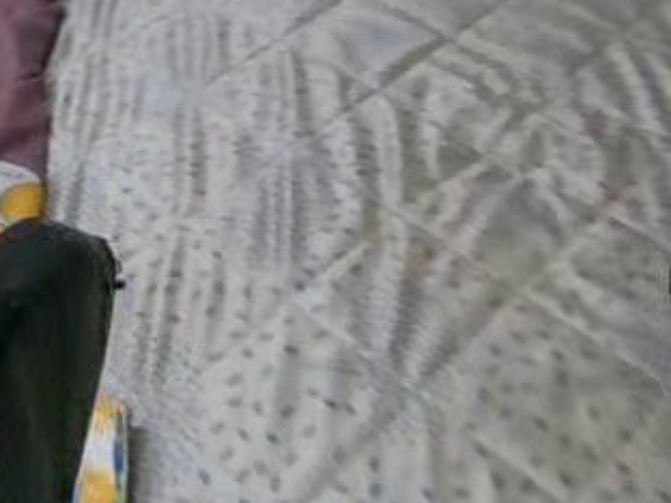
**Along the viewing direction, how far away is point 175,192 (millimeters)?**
563 millimeters

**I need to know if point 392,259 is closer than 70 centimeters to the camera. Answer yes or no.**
yes

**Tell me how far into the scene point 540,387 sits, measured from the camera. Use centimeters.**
47.4 centimeters

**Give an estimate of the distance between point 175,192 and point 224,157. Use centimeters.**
4.4 centimeters

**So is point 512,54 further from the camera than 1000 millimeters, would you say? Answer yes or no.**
no

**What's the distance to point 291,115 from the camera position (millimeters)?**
614 millimeters

